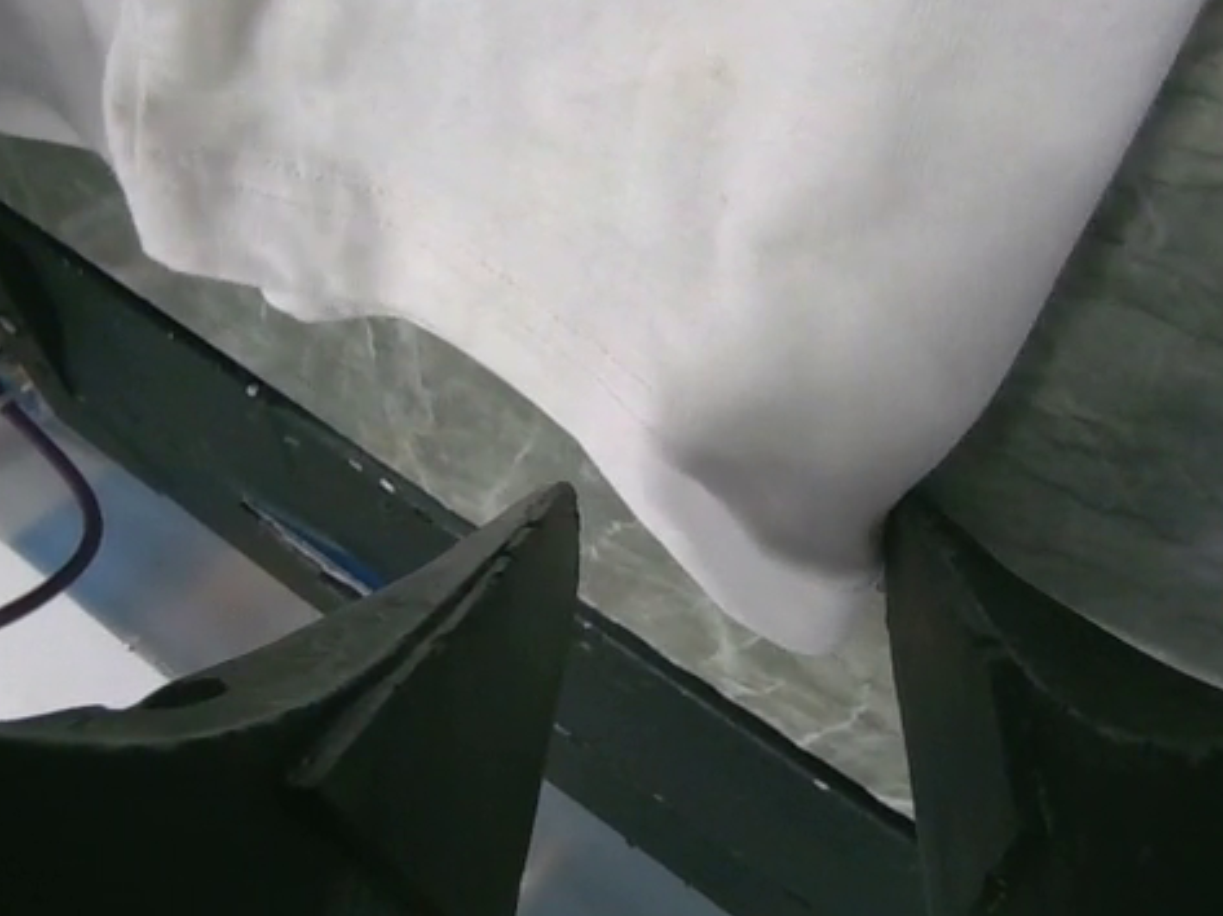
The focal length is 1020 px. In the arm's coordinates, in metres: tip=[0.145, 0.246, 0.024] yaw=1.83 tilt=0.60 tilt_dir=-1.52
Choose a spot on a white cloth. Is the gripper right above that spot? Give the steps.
White cloth: at (707, 89)
Where the gripper would land: (731, 503)
Error right in the image: about -0.008 m
Error up in the image: about 0.060 m
Image right, in the arm's axes = (cos(yaw), sin(yaw)) = (cos(1.83), sin(1.83)) = (-0.256, 0.967)
Image up, in the arm's axes = (-sin(yaw), cos(yaw)) = (-0.967, -0.256)
Move = error right * image right + error up * image up = -0.008 * (-0.256, 0.967) + 0.060 * (-0.967, -0.256) = (-0.056, -0.023) m
Goal = tip + move = (0.145, 0.246) + (-0.056, -0.023) = (0.089, 0.223) m
Distance to move = sqrt((-0.056)^2 + (-0.023)^2) = 0.061 m
Lined up (within 0.02 m)? 0.061 >= 0.02, so no
